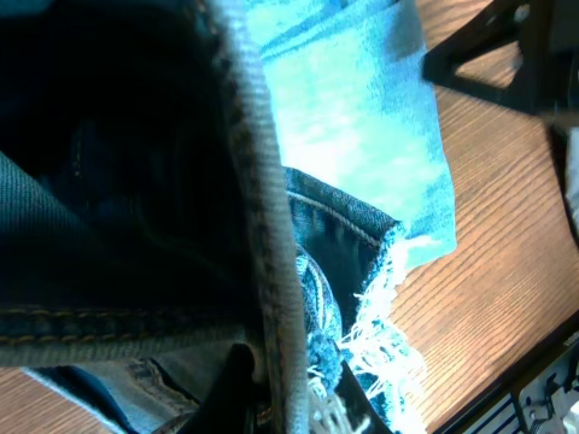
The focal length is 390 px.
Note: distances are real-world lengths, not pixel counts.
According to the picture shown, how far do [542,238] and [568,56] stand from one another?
30.3 centimetres

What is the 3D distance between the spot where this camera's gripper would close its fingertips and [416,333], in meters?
0.29

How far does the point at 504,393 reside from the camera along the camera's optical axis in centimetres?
39.0

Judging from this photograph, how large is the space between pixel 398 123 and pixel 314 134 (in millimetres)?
74

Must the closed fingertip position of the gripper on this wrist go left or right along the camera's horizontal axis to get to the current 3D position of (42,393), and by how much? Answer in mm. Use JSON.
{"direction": "left", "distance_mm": 152}

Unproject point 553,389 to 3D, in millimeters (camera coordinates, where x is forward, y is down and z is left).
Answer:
(394, 177, -269)

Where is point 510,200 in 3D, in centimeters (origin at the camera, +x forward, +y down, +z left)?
(36.8, -1.6, -21.0)

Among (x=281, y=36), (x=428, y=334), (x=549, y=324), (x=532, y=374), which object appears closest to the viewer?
(x=281, y=36)

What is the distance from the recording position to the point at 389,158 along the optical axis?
0.31 metres

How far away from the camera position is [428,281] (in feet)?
1.13

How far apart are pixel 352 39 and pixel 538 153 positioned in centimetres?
22.5

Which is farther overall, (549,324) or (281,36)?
(549,324)

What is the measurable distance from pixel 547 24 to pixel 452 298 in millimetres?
259

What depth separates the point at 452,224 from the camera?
13.49 inches

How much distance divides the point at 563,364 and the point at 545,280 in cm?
8.6

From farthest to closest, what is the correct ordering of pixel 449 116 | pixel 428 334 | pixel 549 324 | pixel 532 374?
pixel 549 324 > pixel 532 374 > pixel 428 334 > pixel 449 116

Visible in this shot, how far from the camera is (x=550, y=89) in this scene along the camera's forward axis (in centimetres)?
15.0

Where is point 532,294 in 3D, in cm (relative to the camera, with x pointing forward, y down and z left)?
(40.1, 8.0, -25.1)

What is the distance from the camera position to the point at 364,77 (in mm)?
288

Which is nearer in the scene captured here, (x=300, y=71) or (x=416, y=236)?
(x=300, y=71)

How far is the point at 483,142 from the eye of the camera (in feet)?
1.13

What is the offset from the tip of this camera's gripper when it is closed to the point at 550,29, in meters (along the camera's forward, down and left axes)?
(0.058, -0.108, -0.104)

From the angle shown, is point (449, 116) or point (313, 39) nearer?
point (313, 39)

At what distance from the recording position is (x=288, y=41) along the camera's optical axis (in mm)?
261

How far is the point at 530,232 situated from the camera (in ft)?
1.26

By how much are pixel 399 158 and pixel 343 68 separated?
0.08m

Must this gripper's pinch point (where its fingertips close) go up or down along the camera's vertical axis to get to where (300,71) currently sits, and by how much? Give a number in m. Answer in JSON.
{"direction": "up", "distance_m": 0.133}
